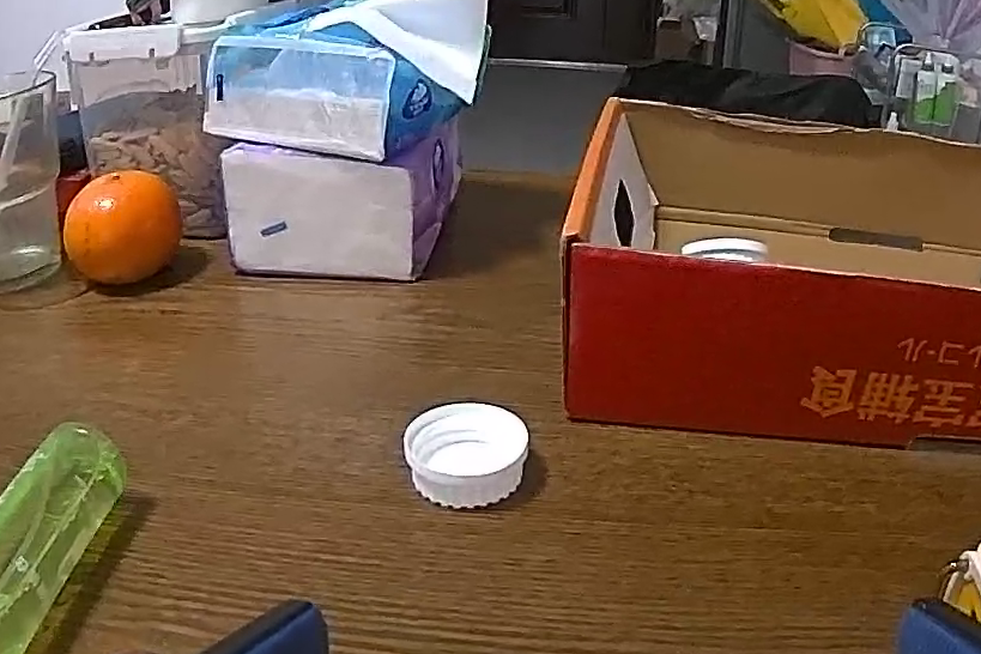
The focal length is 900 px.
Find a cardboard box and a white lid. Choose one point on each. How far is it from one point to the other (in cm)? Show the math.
Cardboard box: at (869, 332), depth ≈ 29.8 cm
White lid: at (462, 450), depth ≈ 28.5 cm
Gap in the image plane ≈ 14.1 cm
Depth gap = 29.8 − 28.5 = 1.3 cm
Total distance = √(gap in the image plane² + depth gap²) = √(14.1² + 1.3²) = 14.2 cm
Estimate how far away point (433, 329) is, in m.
0.383
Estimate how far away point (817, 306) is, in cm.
29.4
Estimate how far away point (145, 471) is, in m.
0.283
